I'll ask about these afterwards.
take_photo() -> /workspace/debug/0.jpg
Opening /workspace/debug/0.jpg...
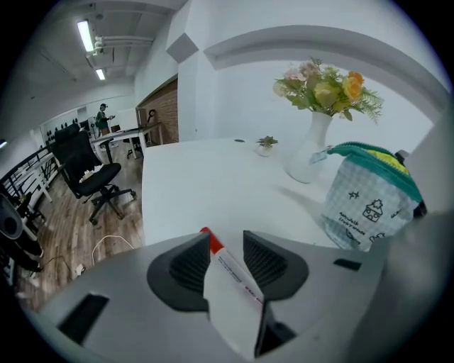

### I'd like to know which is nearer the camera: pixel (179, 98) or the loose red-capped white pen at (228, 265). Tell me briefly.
The closer one is the loose red-capped white pen at (228, 265).

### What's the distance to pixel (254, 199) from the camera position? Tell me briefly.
Close to 8.5 inches.

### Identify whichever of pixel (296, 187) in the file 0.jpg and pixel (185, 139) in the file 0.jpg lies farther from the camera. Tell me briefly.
Pixel (185, 139) in the file 0.jpg sits farther back.

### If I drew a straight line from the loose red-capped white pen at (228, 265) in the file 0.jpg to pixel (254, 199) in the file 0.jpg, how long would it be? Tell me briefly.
About 5.3 inches apart.

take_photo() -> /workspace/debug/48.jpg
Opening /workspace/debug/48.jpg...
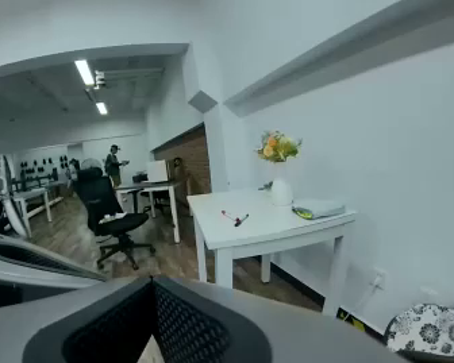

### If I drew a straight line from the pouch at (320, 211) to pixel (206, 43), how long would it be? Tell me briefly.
Looks like 70.5 inches.

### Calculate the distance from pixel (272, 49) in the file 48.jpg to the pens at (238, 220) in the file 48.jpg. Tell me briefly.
Close to 40.4 inches.

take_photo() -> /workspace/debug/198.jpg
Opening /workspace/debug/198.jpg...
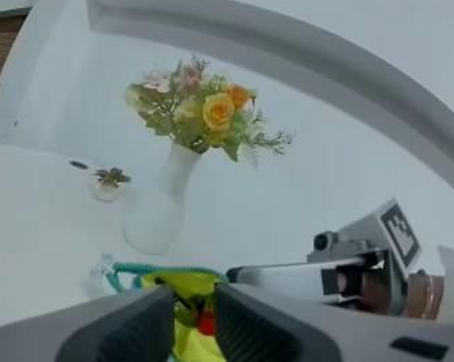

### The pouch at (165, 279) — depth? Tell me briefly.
Estimated at 5.4 inches.

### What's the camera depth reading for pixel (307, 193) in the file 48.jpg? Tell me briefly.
Looks like 53.1 inches.

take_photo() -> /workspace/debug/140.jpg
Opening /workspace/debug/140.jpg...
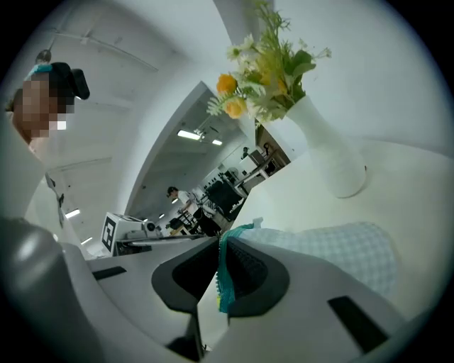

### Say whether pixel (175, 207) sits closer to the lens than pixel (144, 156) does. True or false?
false

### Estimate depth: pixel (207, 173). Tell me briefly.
Its depth is about 190.2 inches.

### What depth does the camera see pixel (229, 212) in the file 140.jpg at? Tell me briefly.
Depth: 76.0 inches.

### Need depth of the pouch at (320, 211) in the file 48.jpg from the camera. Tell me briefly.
It's 29.8 inches away.

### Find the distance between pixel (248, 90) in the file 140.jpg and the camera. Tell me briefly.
I'd estimate 4.6 inches.

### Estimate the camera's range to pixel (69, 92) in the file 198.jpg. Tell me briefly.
31.6 inches or so.

